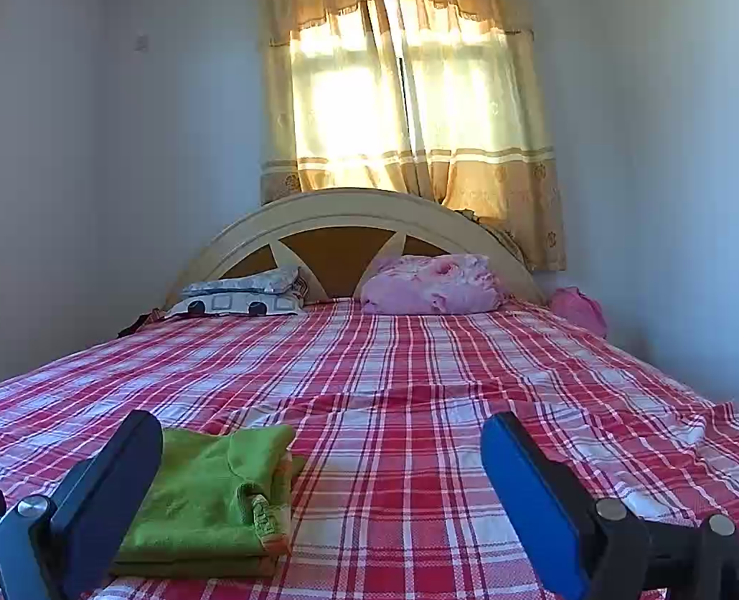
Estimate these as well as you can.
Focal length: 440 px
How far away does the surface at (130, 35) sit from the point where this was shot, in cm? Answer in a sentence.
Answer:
In this image, the depth of the surface at (130, 35) is roughly 209.4 cm.
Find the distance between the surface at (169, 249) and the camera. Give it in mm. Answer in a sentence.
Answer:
The z-distance from the camera to the surface at (169, 249) is 2224 mm.
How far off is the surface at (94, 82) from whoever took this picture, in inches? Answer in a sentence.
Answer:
From the lens, the surface at (94, 82) is about 82.0 in away.
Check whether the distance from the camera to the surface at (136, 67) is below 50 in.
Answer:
no
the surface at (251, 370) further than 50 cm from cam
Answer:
yes
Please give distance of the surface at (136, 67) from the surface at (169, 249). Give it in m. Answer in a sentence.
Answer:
In the real scene, the surface at (136, 67) and the surface at (169, 249) are separated by 1.186 m, point to point.
